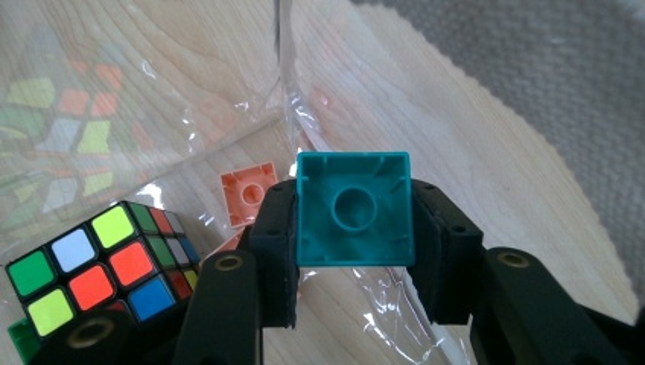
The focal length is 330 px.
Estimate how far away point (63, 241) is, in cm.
13.9
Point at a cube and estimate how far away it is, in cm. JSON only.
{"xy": [99, 272], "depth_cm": 13.7}
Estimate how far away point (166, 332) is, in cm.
6.4
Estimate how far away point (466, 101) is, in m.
0.223
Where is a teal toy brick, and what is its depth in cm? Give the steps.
Pixel: (355, 209)
Endpoints: (355, 152), (355, 265)
Apparent size = 265 - 152 = 113 px
Physical size ≈ 3.2 cm
Depth = focal length * physical size / apparent size = 330 * 3.2 / 113 = 9.3 cm
